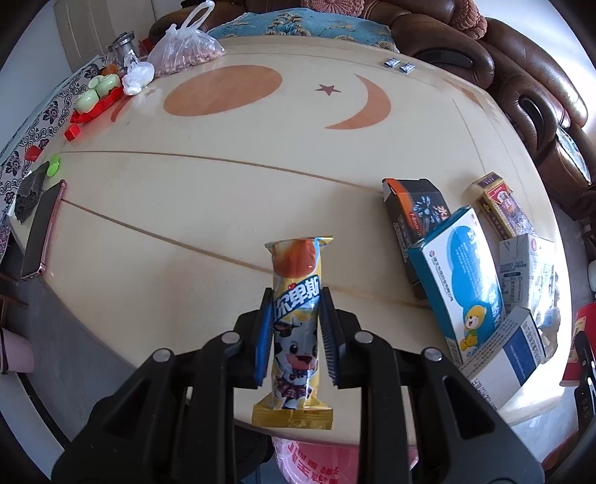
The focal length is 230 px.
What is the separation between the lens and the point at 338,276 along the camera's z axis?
17.0cm

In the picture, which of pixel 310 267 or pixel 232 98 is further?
pixel 232 98

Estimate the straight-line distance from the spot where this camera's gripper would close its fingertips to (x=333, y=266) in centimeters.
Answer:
5.3

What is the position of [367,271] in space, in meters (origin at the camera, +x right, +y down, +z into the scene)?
(0.054, 0.024, 0.171)

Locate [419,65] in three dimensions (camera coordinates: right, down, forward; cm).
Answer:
(31.2, -44.6, 39.7)

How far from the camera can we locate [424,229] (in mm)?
156

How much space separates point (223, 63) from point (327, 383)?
55.3 cm

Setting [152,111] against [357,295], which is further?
[152,111]

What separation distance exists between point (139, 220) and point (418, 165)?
0.30 metres

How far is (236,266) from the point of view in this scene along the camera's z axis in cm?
17.3

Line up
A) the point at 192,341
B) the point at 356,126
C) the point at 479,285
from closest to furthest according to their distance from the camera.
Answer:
the point at 479,285 → the point at 192,341 → the point at 356,126

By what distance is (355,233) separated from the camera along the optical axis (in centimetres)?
18.6

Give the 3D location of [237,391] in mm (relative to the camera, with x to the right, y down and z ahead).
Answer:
(-43, 107, 131)

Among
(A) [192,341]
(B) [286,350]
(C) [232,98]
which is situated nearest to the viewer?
(B) [286,350]

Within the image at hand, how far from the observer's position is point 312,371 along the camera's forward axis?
0.09 metres

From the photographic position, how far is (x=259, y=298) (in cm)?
16.2

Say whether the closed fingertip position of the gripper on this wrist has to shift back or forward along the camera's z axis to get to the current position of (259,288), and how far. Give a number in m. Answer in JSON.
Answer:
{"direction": "forward", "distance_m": 0.035}

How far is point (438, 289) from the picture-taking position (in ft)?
0.40

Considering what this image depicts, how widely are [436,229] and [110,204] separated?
0.32 meters

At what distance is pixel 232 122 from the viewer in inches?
9.97

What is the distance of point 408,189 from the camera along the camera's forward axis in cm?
17.3

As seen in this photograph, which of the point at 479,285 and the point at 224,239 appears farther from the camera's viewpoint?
the point at 224,239

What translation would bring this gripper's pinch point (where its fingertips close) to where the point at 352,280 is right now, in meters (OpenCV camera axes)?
(0.041, -0.004, 0.038)

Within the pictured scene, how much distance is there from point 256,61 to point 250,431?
0.55 metres

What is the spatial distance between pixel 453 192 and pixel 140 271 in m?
0.33

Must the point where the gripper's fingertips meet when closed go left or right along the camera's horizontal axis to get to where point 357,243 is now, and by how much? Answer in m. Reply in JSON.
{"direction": "right", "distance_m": 0.049}

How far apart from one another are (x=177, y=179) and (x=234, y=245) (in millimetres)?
108
